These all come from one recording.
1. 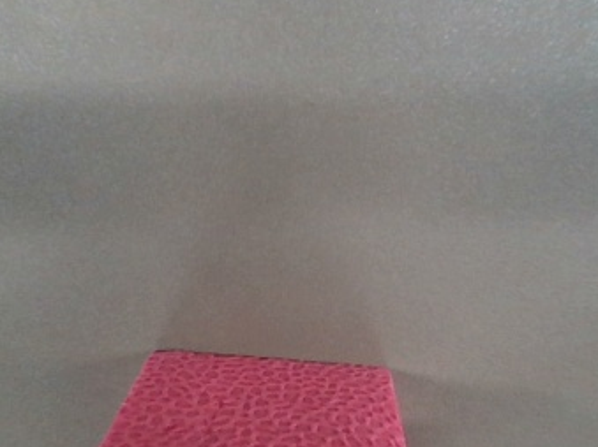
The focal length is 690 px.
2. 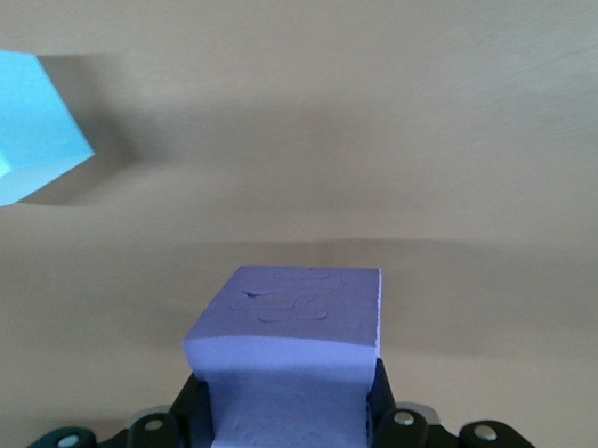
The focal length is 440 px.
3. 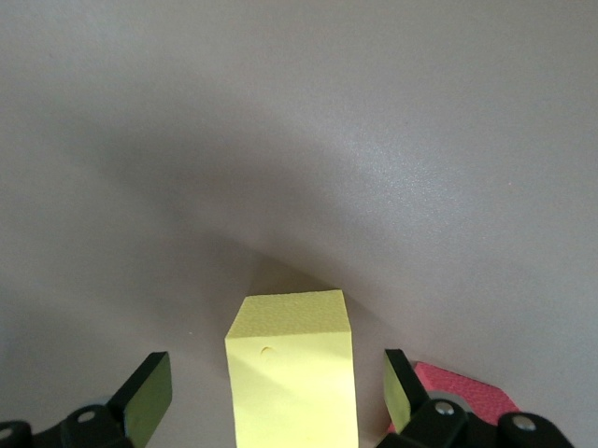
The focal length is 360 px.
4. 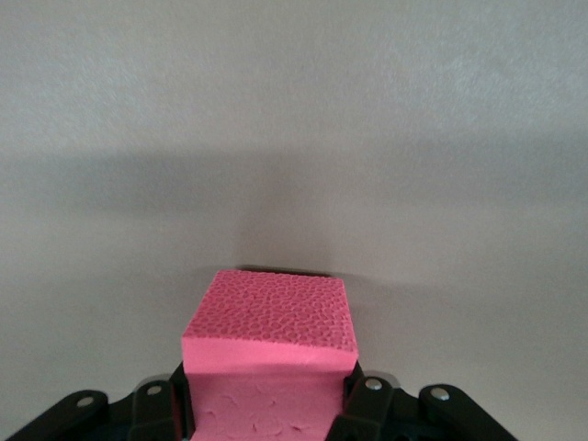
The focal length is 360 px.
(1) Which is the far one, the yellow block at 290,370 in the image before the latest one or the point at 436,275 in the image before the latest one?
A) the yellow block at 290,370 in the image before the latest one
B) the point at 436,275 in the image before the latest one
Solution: B)
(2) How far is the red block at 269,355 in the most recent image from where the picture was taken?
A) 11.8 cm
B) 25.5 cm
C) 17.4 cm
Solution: A)
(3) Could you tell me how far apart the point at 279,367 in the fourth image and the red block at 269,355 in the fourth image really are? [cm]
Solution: 0.6 cm
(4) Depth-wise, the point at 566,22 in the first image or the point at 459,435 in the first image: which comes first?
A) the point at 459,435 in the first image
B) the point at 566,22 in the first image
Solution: B)
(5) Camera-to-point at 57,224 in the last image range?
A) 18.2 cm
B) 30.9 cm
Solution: A)
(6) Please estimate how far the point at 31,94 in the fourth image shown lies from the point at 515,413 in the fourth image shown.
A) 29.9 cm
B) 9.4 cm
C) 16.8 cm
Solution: A)
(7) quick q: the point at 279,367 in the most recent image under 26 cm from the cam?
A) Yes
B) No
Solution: A)
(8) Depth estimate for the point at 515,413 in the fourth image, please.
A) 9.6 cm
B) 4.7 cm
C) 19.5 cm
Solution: C)
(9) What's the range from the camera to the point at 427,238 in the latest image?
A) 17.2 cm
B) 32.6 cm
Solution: A)
